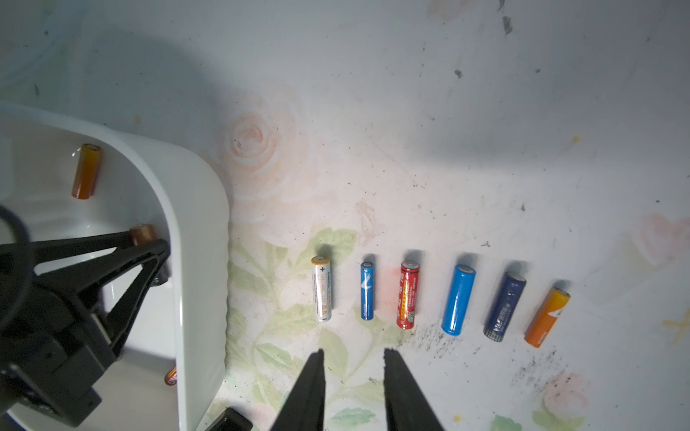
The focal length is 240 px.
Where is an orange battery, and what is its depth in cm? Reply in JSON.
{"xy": [557, 300], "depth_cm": 16.7}
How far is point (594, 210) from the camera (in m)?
0.157
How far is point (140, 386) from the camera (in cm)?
22.4
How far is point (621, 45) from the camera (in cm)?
13.4
